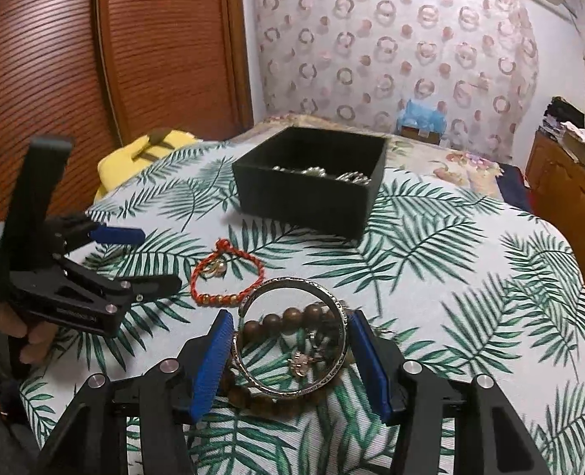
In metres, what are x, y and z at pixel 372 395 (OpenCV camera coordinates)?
(0.027, 0.052, 0.071)

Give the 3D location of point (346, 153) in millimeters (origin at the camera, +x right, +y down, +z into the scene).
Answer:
(65, -102, 299)

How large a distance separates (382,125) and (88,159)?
1987 millimetres

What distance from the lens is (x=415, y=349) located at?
0.143 m

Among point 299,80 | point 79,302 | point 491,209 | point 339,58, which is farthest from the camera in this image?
point 299,80

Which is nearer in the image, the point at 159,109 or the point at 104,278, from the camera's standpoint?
the point at 104,278

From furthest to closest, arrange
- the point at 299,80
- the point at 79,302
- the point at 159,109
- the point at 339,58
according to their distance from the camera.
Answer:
the point at 299,80 → the point at 339,58 → the point at 159,109 → the point at 79,302

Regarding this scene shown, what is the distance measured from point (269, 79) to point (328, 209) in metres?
2.286

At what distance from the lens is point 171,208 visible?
0.947 ft

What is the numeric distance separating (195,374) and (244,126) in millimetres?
1547

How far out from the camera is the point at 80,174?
66.1 cm

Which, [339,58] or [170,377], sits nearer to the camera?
[170,377]

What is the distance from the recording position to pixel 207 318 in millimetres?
172

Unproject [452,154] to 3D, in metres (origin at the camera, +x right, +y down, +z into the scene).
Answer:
(0.811, -0.435, 1.090)

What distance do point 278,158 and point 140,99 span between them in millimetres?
845

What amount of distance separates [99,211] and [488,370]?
481 millimetres

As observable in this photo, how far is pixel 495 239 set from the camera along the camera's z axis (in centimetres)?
21.6

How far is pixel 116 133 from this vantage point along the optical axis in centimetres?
74.1

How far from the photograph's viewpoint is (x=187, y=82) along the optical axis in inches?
37.12

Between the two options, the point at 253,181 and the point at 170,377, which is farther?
the point at 253,181

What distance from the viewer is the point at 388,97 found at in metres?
1.721

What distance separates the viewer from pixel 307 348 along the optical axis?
0.496 feet

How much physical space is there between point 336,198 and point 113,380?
221 millimetres
